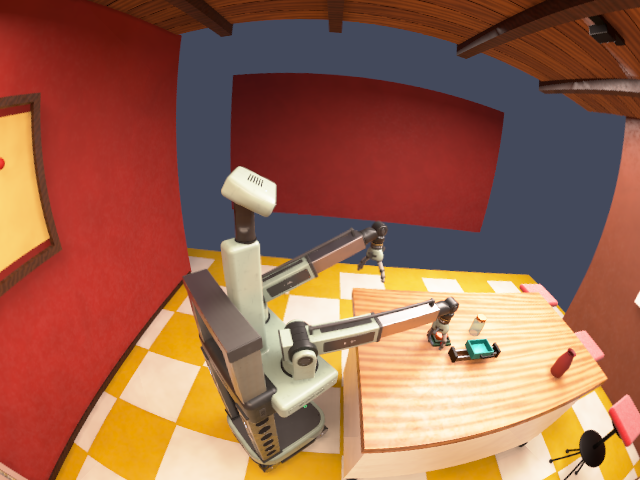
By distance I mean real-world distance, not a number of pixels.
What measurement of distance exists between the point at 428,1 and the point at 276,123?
13.021 ft

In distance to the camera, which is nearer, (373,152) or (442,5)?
(442,5)

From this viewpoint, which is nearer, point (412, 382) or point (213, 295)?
point (213, 295)

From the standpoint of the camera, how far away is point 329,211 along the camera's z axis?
212.72 inches

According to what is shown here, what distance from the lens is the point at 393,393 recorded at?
868 millimetres

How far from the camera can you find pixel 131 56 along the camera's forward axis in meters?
1.301

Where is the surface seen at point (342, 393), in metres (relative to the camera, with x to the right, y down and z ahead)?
(0.180, 1.230, 1.757)

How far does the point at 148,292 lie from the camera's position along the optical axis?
2.149m

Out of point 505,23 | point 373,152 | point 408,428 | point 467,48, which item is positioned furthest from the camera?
point 373,152

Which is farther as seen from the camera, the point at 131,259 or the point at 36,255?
the point at 131,259

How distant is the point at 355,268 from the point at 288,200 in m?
2.483

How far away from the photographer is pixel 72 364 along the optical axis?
104.0cm

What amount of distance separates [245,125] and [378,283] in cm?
401.5

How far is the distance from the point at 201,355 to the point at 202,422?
682 millimetres

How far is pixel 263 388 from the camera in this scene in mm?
743

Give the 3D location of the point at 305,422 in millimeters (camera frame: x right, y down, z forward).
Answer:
(-91, 1141, 1287)

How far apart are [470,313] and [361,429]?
1.009 metres

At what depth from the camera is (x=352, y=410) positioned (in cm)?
122.8

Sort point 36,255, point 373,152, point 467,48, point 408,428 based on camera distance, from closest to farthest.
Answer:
1. point 408,428
2. point 36,255
3. point 467,48
4. point 373,152

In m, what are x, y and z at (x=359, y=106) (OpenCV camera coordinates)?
(0.776, -2.623, 4.435)

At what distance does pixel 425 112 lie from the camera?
4.368 meters

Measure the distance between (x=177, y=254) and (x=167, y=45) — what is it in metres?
2.406

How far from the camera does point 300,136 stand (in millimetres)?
4756
